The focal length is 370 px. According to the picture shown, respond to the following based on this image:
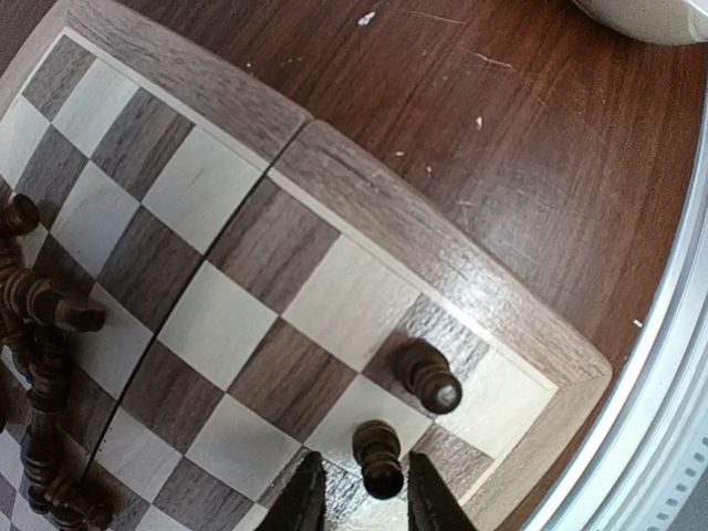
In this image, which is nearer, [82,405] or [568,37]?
[82,405]

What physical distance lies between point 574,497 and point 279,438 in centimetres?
15.1

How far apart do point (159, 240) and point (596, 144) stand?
0.588ft

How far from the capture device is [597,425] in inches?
5.70

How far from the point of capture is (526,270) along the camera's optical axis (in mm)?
138

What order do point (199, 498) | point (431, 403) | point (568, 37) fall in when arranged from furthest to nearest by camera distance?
point (568, 37), point (199, 498), point (431, 403)

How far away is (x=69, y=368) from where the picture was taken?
3.93 inches

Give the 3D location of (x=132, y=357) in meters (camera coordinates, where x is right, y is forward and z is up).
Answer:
(-0.076, 0.104, -0.027)

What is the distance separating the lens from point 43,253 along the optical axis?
0.100 m

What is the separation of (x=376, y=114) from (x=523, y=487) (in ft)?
0.499

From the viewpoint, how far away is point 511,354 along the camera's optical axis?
4.48 inches

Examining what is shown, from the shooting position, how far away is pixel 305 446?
110 millimetres

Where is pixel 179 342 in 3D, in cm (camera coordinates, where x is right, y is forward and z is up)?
(-5.7, 10.5, -2.1)

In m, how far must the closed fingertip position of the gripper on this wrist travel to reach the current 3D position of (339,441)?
0.020

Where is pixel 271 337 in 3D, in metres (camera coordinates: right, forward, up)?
(-0.028, 0.108, -0.018)

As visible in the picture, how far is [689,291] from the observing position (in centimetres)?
14.6

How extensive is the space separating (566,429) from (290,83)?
16.8 cm

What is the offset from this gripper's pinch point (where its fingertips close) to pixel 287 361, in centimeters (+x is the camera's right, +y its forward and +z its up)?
(-2.4, 1.5, 2.8)

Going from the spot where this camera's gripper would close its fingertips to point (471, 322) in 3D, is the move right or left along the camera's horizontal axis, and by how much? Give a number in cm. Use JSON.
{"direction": "right", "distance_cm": 3.2}

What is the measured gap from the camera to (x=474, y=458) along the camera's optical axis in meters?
0.115

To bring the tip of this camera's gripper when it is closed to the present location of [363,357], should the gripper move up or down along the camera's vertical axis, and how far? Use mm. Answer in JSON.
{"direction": "up", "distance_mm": 29}

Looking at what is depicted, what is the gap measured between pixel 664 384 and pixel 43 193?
293 millimetres

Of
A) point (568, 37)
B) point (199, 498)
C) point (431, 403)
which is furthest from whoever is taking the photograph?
point (568, 37)

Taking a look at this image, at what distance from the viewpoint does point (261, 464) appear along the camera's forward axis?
10.9 centimetres

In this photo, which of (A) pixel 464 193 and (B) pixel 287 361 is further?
(A) pixel 464 193

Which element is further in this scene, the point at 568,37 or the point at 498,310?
the point at 568,37

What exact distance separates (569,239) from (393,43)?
10.9 centimetres
